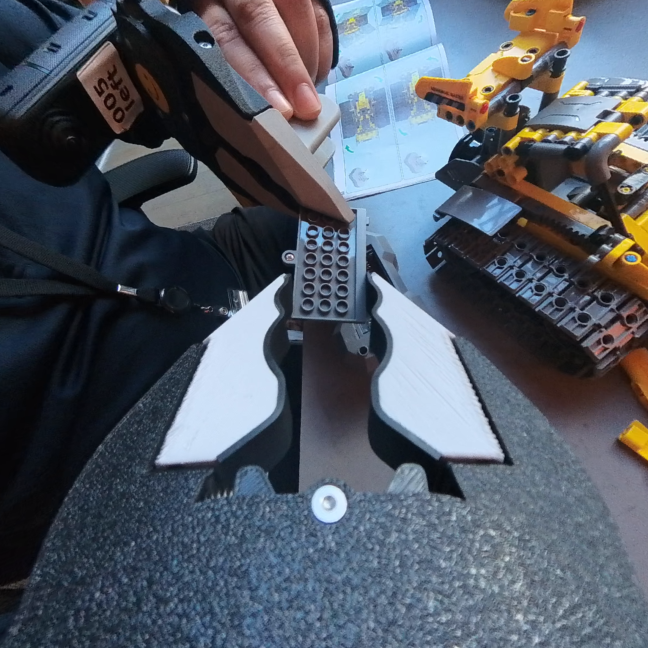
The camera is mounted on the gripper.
Prompt: Checking: how far is the instruction booklet at (386, 101) from my camera right now? Use inches. Roughly is fine.
Response: About 13 inches

Prompt: Which sits closer to the camera, the surface at (110, 255) or the dark grey studded plate at (326, 271), in this frame?
Response: The dark grey studded plate at (326, 271)

Prompt: Could you estimate how far the surface at (239, 233) is from the camera? Use inches. Roughly is fine.
Response: About 18 inches

Prompt: Next, the distance between the instruction booklet at (386, 101) and the dark grey studded plate at (326, 271). Use inches. Roughly is fine.
Response: About 11 inches

Prompt: Which one's nearer, the surface at (211, 633) or the surface at (91, 193)?
Response: The surface at (211, 633)

Prompt: Estimate the real-world distance between the surface at (320, 96) and the surface at (239, 233). Use inches. Roughly is fine.
Response: About 12 inches

Prompt: In this picture, how far from the camera is the surface at (564, 121)? Use inches. Roughly is fine.
Response: About 6 inches

